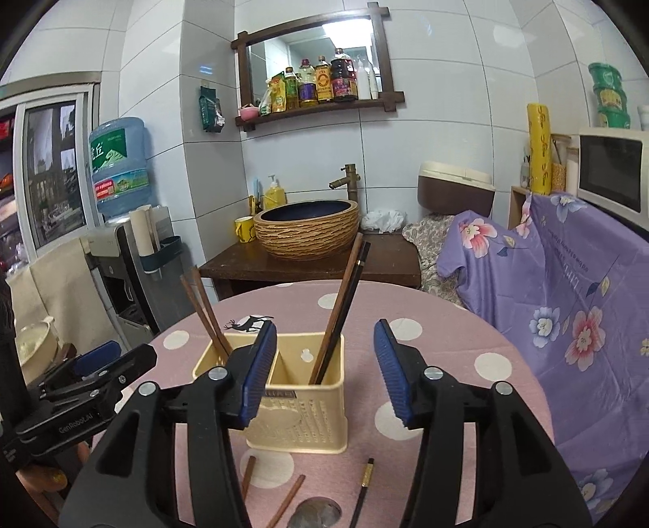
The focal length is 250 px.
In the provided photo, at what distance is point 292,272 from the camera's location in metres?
0.752

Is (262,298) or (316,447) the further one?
(262,298)

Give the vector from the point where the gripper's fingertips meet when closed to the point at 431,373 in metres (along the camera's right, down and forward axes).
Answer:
(0.036, 0.003, -0.053)

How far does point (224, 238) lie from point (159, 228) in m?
0.296

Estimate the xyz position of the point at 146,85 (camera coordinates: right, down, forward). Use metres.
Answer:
(-0.774, -0.761, 0.659)

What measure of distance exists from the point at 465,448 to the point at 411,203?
977 millimetres

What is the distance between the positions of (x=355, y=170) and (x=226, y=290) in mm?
733

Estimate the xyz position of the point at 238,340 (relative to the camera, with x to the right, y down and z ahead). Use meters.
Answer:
(-0.096, 0.086, 0.253)

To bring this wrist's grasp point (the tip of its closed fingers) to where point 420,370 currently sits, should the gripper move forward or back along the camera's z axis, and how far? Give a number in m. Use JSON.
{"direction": "back", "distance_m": 0.047}

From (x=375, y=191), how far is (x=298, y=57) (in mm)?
748

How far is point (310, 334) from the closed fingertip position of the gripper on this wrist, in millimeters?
122

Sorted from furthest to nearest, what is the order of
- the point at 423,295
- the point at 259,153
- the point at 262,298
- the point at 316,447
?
the point at 259,153 → the point at 262,298 → the point at 423,295 → the point at 316,447

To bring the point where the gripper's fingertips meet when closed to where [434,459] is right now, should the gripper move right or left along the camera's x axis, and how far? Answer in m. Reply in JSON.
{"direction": "right", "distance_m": 0.026}

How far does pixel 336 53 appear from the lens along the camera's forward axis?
0.754 metres

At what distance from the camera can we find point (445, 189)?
0.753 meters

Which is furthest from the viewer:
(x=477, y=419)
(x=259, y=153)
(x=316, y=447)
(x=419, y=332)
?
(x=259, y=153)

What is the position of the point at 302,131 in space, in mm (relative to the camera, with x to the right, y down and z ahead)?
(-102, -586, 1011)

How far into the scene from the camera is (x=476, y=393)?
0.223ft

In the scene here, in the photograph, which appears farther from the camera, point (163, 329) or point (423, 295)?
point (163, 329)

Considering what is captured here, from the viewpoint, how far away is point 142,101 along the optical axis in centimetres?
69.3

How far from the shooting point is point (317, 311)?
54.9 cm

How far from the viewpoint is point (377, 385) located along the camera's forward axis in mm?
342

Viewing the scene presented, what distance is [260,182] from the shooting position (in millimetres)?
1157

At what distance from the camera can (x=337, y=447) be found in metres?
0.240

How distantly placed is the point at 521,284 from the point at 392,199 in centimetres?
65.5

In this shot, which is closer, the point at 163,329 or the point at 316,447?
the point at 316,447

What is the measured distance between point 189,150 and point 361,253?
876mm
